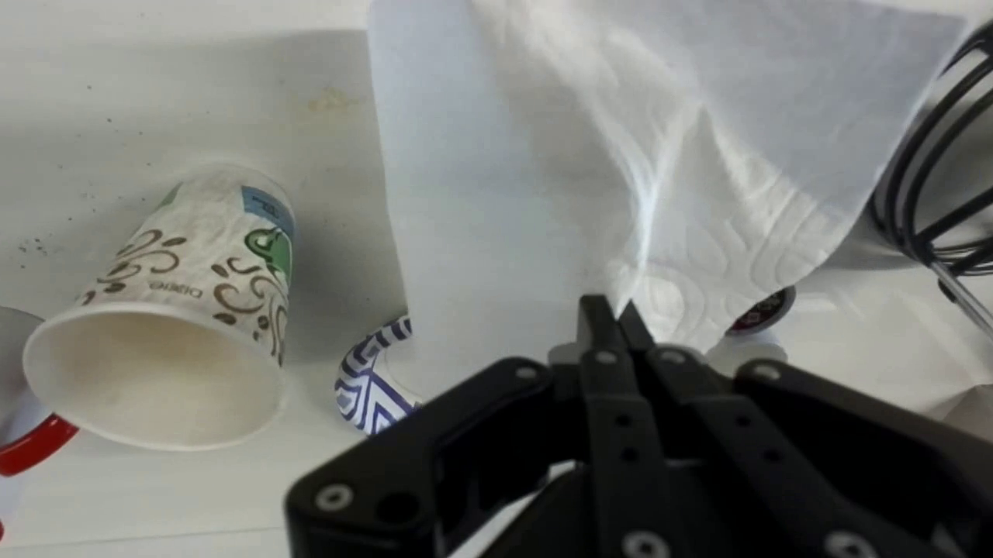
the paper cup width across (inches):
3
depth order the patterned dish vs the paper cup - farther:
patterned dish
